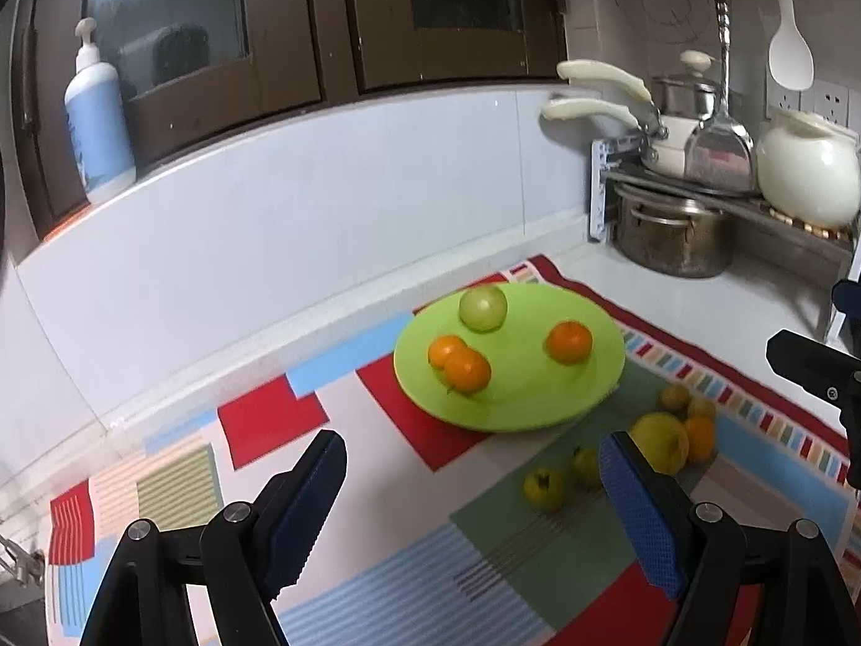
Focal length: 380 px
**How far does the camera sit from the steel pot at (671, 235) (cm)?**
44.2 cm.

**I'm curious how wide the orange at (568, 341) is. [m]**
0.043 m.

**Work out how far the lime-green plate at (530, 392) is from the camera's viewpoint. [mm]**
326 mm.

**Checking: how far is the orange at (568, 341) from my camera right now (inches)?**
13.3 in.

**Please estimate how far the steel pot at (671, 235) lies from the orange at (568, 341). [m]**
0.246 m.

